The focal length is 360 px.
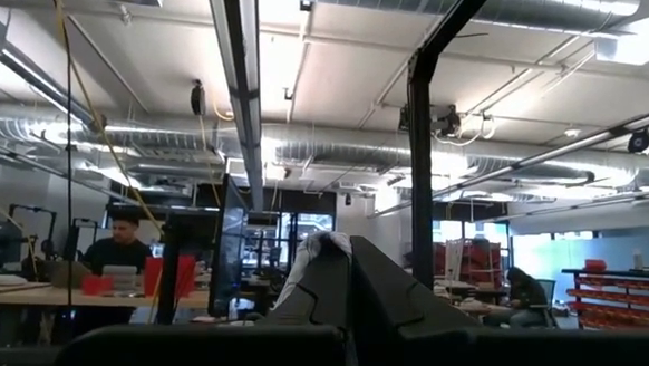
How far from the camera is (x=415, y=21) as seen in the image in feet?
9.016

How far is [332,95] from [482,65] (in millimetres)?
1465

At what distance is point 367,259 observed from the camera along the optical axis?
0.087m

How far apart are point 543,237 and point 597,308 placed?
194.4 centimetres

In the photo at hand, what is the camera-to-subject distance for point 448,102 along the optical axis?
3918 mm

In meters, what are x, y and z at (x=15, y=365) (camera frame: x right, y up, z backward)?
(-1.884, -1.110, -2.114)

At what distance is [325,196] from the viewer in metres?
5.424

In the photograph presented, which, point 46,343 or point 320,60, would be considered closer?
point 46,343

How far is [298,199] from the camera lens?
5.375 meters

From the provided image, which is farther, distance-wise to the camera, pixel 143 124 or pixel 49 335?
pixel 143 124

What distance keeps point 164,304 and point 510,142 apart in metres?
4.797

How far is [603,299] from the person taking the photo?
129.81 inches

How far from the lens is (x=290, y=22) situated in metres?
2.785

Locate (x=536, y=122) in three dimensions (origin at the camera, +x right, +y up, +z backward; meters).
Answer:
(2.466, 0.704, -4.233)

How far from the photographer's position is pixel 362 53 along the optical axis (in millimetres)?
3135

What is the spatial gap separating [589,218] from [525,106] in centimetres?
225.3

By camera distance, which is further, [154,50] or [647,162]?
[647,162]
